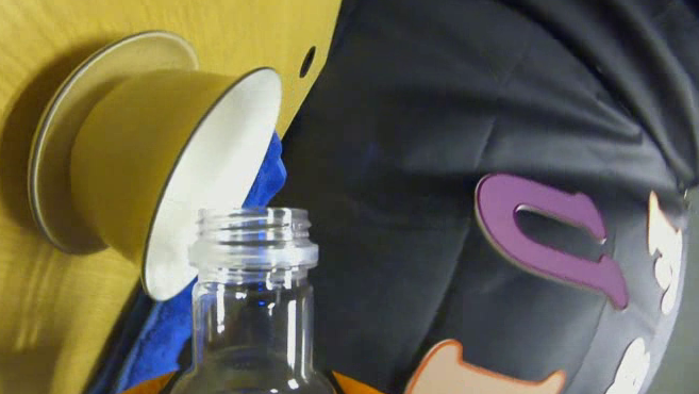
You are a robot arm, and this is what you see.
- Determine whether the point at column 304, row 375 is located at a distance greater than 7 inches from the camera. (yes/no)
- No.
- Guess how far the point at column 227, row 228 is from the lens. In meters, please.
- About 0.094 meters.
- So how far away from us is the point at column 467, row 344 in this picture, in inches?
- About 19.4 inches.
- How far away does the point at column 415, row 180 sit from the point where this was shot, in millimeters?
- About 562 millimeters.
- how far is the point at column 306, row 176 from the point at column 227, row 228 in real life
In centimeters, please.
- About 48.1 centimeters.
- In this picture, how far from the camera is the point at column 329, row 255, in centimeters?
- About 53.1 centimeters.
